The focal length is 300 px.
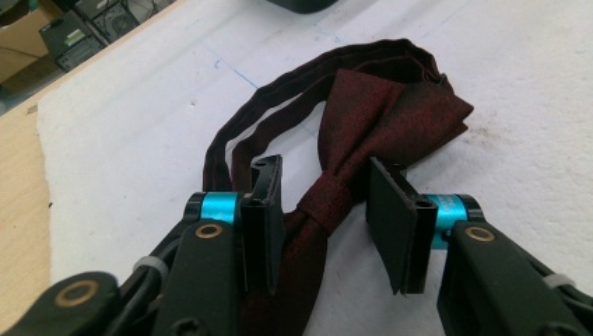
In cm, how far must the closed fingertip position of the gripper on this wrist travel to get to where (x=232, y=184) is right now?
3.8

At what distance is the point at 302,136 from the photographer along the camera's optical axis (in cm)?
13.5

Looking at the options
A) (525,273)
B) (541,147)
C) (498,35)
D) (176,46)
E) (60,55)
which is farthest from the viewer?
(60,55)

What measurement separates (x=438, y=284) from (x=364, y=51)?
0.385 feet

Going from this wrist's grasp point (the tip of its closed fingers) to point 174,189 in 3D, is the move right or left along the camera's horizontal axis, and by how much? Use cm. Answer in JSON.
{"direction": "left", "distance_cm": 7.0}

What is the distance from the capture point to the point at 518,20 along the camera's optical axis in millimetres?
144

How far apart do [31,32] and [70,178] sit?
2156mm

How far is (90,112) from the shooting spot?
212 millimetres

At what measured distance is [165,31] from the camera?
0.813 feet

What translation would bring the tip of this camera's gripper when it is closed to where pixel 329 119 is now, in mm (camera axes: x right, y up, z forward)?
(3, 26, 3)

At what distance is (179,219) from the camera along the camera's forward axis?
13.5 cm

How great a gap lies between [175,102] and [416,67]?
0.140 meters

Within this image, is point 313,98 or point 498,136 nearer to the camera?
point 498,136

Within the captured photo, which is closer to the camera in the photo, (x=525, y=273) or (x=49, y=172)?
(x=525, y=273)

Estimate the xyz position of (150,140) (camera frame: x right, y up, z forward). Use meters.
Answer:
(-0.085, 0.016, 0.175)

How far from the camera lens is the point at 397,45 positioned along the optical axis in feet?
0.482

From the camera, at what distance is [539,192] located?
0.327 feet

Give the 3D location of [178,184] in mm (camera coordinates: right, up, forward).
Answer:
(-59, -8, 150)

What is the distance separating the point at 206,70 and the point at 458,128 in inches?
6.17

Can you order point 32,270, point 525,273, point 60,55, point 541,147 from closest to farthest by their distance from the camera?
point 525,273, point 541,147, point 32,270, point 60,55

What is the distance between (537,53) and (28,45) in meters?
2.351

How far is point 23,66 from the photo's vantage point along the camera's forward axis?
174.9 cm

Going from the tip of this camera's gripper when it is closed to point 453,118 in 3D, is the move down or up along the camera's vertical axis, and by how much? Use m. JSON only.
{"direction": "up", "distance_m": 0.024}

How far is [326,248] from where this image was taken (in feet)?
0.310

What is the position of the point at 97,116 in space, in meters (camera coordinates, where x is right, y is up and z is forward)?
(-0.136, 0.035, 0.206)

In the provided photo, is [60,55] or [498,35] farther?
[60,55]

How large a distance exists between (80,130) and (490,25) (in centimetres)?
25.0
